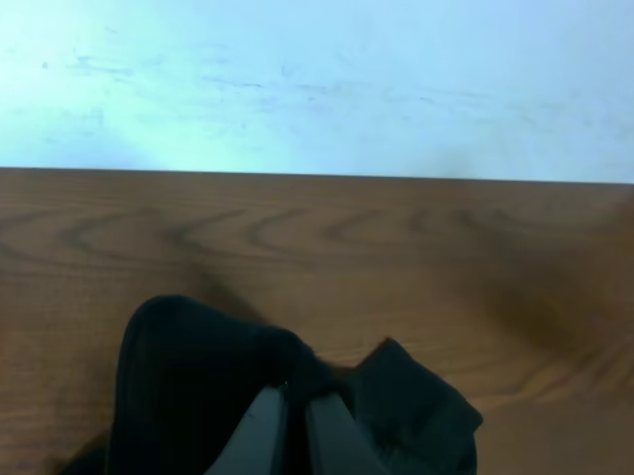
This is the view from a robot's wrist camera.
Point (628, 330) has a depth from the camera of 62.8 cm.
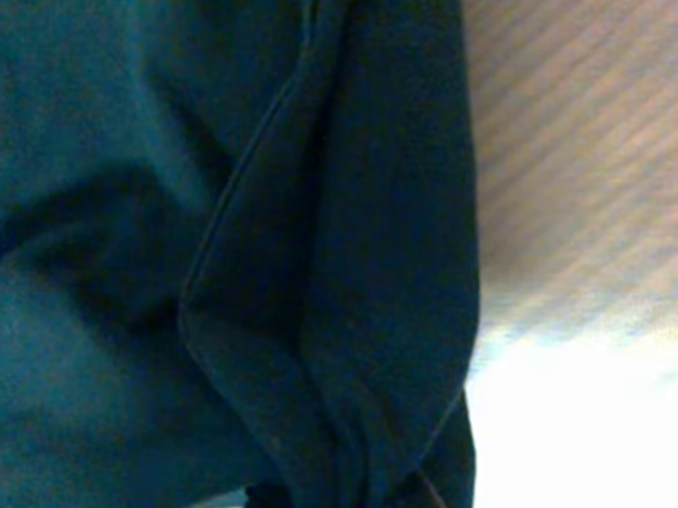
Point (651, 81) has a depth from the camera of 12.3 cm.
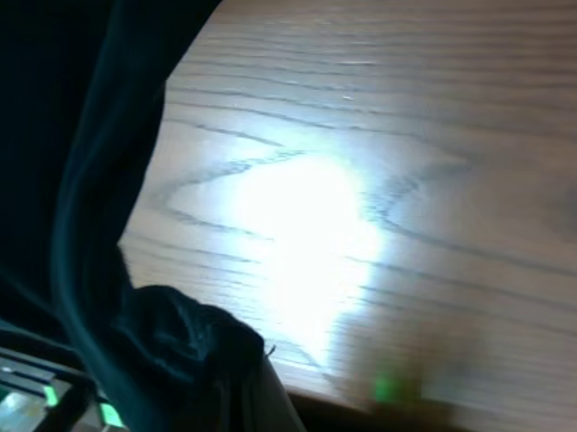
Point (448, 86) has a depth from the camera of 22.6 cm.
